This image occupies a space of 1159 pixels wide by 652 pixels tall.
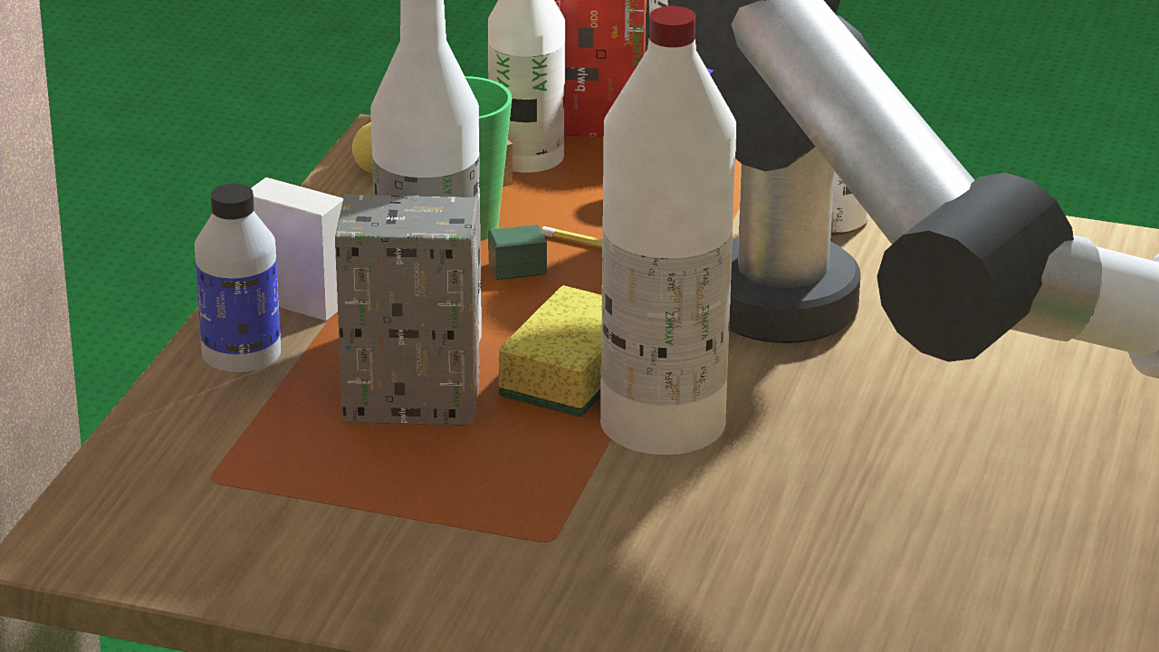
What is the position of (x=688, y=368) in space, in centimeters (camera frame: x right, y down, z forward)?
(7.4, 2.9, 201.3)

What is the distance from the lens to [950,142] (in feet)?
14.35

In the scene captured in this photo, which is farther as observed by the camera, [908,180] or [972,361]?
[972,361]

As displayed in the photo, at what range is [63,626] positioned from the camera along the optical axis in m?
1.91

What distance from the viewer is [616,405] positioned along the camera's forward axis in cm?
204.3

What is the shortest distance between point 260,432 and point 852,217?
525mm

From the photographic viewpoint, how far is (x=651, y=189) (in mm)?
1943

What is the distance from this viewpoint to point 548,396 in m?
2.09

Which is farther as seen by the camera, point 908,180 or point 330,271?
point 330,271

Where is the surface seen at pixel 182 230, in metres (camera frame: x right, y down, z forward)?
(-0.553, -0.133, 4.125)

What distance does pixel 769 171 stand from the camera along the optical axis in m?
2.13

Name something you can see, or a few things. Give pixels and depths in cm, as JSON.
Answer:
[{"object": "bottle", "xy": [666, 248], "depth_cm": 196.3}, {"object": "block", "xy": [517, 252], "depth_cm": 224.5}]

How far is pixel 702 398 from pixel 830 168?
0.22 metres

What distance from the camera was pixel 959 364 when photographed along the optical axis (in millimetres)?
2152

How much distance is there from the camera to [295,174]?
4273 millimetres

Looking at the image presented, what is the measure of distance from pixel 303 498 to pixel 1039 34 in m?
2.91

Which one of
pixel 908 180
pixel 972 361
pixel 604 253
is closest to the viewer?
pixel 908 180

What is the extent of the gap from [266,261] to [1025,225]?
22.46 inches
